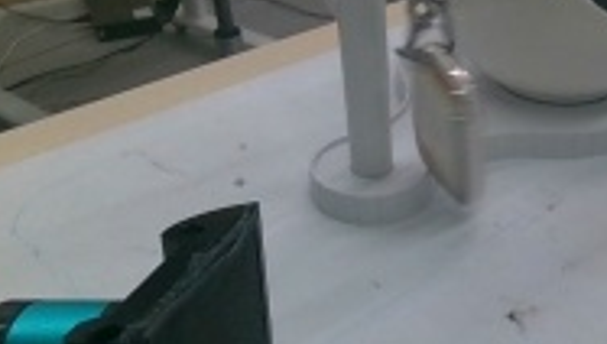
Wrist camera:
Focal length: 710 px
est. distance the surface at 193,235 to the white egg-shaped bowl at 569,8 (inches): 10.5
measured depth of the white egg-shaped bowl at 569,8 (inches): 12.2
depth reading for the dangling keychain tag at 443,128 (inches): 11.6
